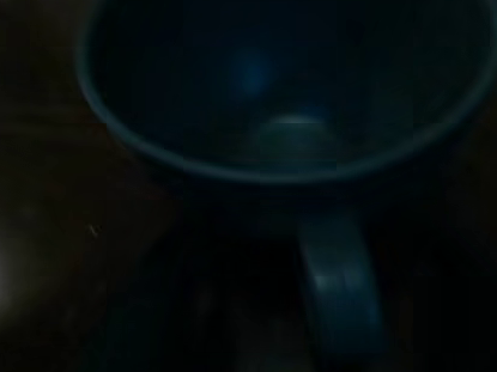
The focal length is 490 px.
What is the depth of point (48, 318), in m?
0.136
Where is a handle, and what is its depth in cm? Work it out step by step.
Location: (340, 288)
Endpoints: (327, 216), (353, 359)
Apparent span = sqrt((353 - 327)**2 + (359 - 216)**2) = 145 px
True span ~ 2.6 cm
Depth = focal length * true span / apparent span = 490 * 2.6 / 145 = 8.8 cm
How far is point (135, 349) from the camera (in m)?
0.078
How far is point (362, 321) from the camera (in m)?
0.085
